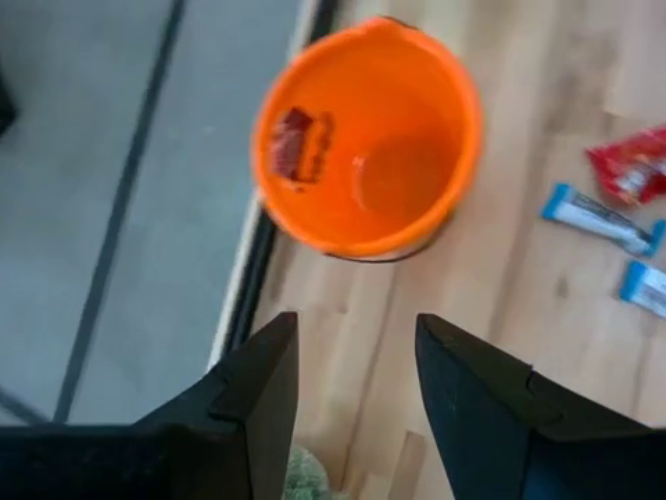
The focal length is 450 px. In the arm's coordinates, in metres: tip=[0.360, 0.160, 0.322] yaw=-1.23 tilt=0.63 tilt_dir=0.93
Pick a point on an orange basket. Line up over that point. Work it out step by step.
Orange basket: at (373, 103)
Going straight down, the gripper lands at: (468, 329)
Error right in the picture ≈ -0.063 m
Error up in the picture ≈ 0.199 m
Picture right, in the arm's axes = (cos(yaw), sin(yaw)) = (cos(-1.23), sin(-1.23)) = (0.334, -0.942)
Picture up, in the arm's axes = (-sin(yaw), cos(yaw)) = (0.942, 0.334)
Move = error right × picture right + error up × picture up = -0.063 × (0.334, -0.942) + 0.199 × (0.942, 0.334) = (0.166, 0.126) m
Target = tip + move = (0.360, 0.160) + (0.166, 0.126) = (0.526, 0.286) m
Distance to move = √(0.166² + 0.126²) = 0.208 m
Lined up already (within 0.02 m)? 0.208 ≥ 0.02, so no
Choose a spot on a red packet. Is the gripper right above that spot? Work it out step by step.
Red packet: at (656, 164)
Going straight down, the gripper lands at: (468, 329)
Error right in the picture ≈ 0.151 m
Error up in the picture ≈ 0.126 m
Picture right, in the arm's axes = (cos(yaw), sin(yaw)) = (cos(-1.23), sin(-1.23)) = (0.334, -0.942)
Picture up, in the arm's axes = (-sin(yaw), cos(yaw)) = (0.942, 0.334)
Move = error right × picture right + error up × picture up = 0.151 × (0.334, -0.942) + 0.126 × (0.942, 0.334) = (0.169, -0.100) m
Target = tip + move = (0.360, 0.160) + (0.169, -0.100) = (0.529, 0.060) m
Distance to move = √(0.169² + (-0.100)²) = 0.196 m
Lined up (within 0.02 m)? 0.196 ≥ 0.02, so no
